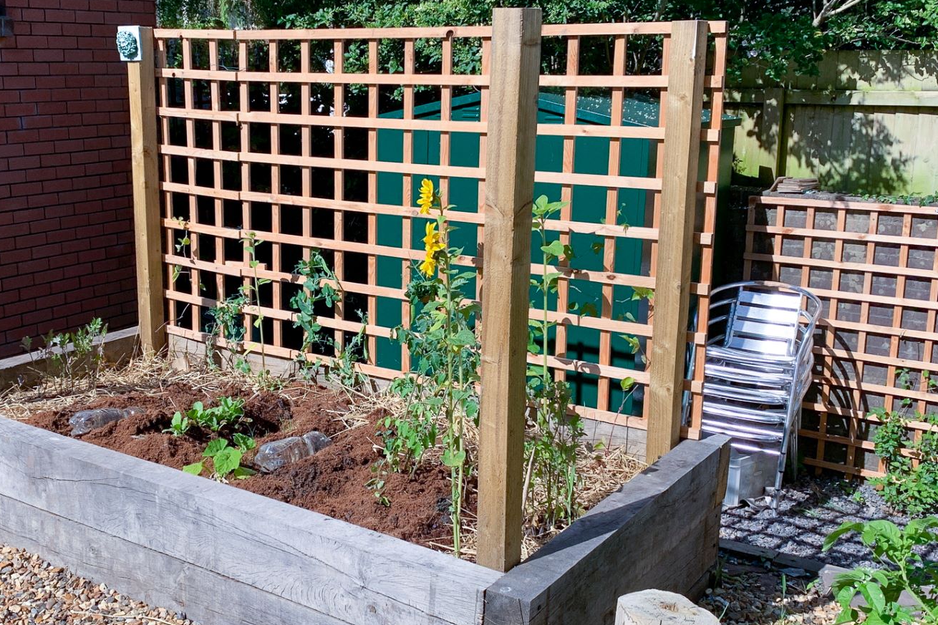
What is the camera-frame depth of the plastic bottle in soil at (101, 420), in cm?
430.5
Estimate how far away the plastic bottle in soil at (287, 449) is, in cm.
395.5
